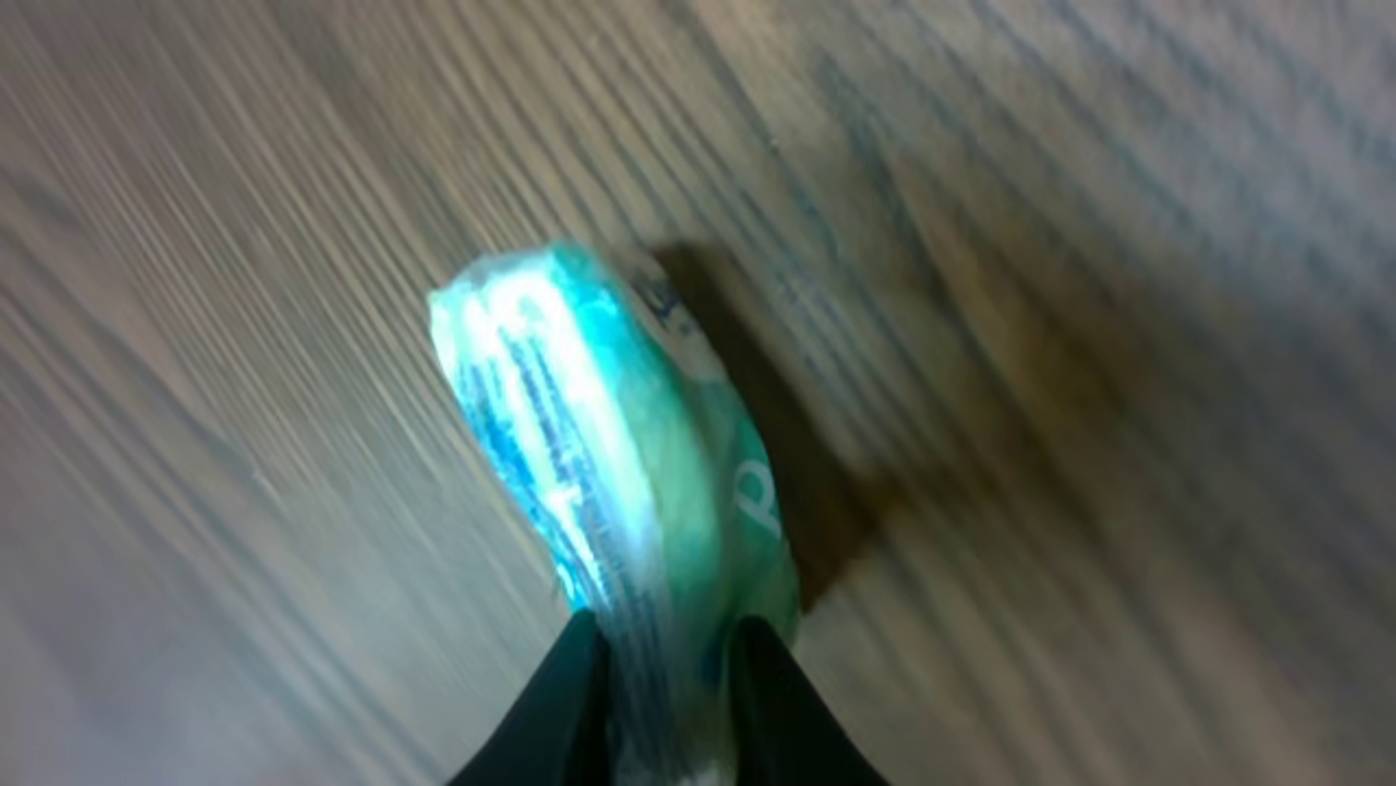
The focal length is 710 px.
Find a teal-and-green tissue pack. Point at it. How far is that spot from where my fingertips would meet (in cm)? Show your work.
Where the fingertips would meet: pixel (690, 650), depth ~ 9.5 cm
Teal-and-green tissue pack: pixel (607, 418), depth ~ 8.9 cm
Ahead = object depth - fingertip depth = 8.9 - 9.5 = -0.6 cm
Right of the fingertips ~ -1.0 cm
Down from the fingertips ~ -3.1 cm
Straight-line distance = sqrt(ahead**2 + right**2 + down**2) = sqrt((-0.6)**2 + (-1.0)**2 + (-3.1)**2) = 3.3 cm
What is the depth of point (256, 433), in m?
0.175
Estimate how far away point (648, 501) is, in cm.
8.8
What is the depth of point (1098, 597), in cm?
11.7
